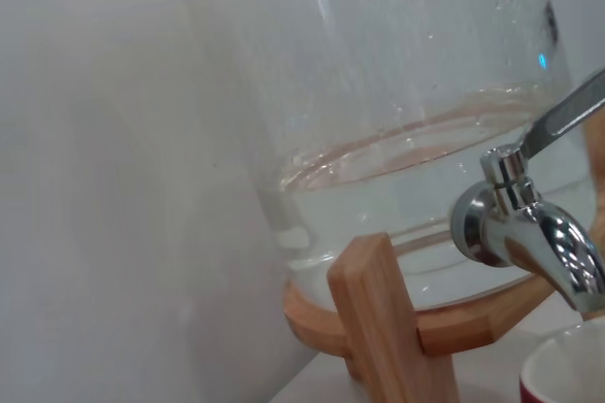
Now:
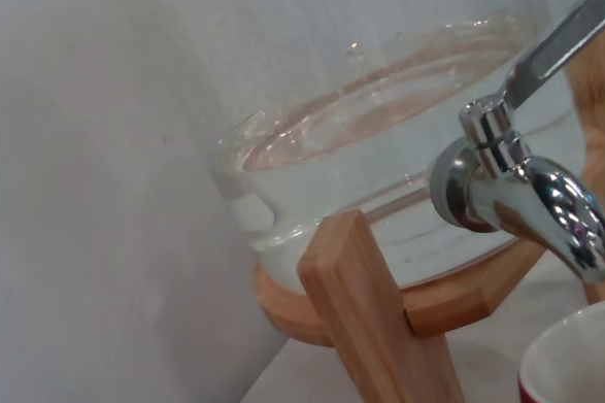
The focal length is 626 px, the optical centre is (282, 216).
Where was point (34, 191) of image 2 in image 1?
[97, 195]
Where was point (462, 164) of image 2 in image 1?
[480, 205]
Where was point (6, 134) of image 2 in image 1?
[81, 142]
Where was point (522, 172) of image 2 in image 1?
[530, 212]
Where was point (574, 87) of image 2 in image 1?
[592, 155]
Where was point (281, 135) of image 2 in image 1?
[323, 166]
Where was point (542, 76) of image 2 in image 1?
[555, 133]
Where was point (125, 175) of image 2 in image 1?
[176, 192]
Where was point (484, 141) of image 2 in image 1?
[501, 182]
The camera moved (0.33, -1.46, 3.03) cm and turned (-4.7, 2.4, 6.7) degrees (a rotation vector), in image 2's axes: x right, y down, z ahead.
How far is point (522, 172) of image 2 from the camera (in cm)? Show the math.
Match in image 1: (530, 212)
Lens distortion: small
Without the rotation = (530, 212) rotated by (4.7, -2.4, -6.7) degrees = (496, 134)
Disparity in y = 134 - 172 = -38 px
Pixels from centre = 134 - 216 = -82 px
Depth = (focal length · move down - pixels from centre · move ahead) / disparity = (626 · (-1.46) - (-82) · 3.03) / (-38) = (-913.96 - (-248.46)) / (-38) = -665.5 / (-38) = 17.5 cm
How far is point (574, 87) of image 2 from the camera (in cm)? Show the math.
Match in image 1: (592, 155)
Lens distortion: small
Without the rotation = (592, 155) rotated by (4.7, -2.4, -6.7) degrees = (552, 70)
Disparity in x = 552 - 574 = -22 px
Pixels from centre = 552 - 282 = 270 px
Depth = (focal length · move right - pixels from centre · move ahead) / disparity = (626 · 0.33 - 270 · 3.03) / (-22) = (206.58 - 818.1) / (-22) = -611.52 / (-22) = 27.8 cm
